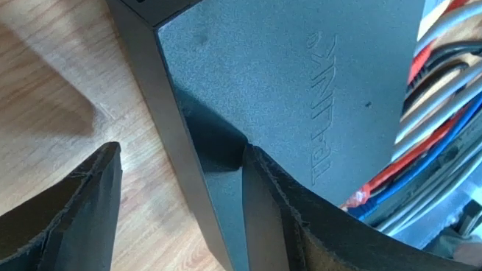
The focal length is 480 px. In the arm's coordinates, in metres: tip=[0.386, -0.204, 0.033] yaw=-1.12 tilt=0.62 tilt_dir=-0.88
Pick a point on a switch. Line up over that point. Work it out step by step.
Switch: at (302, 25)
Going straight down, the gripper lands at: (180, 157)
Gap right in the image ≈ 0.036 m
Gap up in the image ≈ 0.040 m
Image right, in the arm's axes = (cos(yaw), sin(yaw)) = (cos(-1.12), sin(-1.12)) = (0.436, -0.900)
Image up, in the arm's axes = (-sin(yaw), cos(yaw)) = (0.900, 0.436)
Move = gap right × image right + gap up × image up = 0.036 × (0.436, -0.900) + 0.040 × (0.900, 0.436) = (0.052, -0.015) m
Target = tip + move = (0.386, -0.204) + (0.052, -0.015) = (0.438, -0.219) m
Length of the move = √(0.052² + (-0.015)²) = 0.054 m
Already lined up (within 0.02 m)? 0.054 ≥ 0.02, so no
